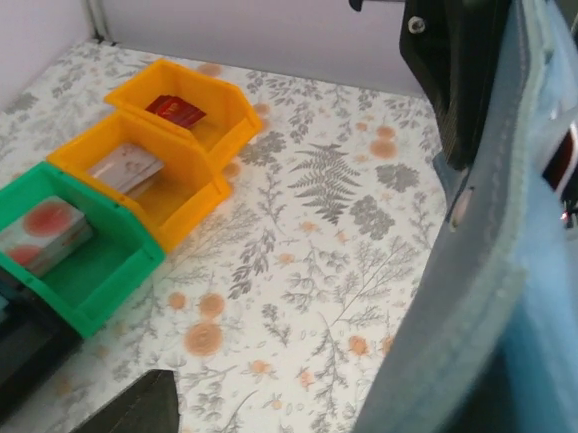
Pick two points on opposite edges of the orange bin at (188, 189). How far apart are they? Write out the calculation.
True size ≈ 18.4 cm
Opposite edges: (91, 128), (205, 216)
Size in pixels = √((205 - 91)² + (216 - 128)²) = 144 px
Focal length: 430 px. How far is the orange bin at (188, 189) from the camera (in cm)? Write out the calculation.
Distance from the camera = focal length × true size / size in pixels = 430 × 18.4 / 144 = 54.9 cm
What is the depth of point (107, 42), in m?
0.85
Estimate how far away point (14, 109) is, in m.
0.68
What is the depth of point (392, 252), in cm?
53.4
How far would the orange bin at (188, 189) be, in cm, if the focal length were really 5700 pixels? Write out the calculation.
Distance from the camera = focal length × true size / size in pixels = 5700 × 18.4 / 144 = 728.3 cm
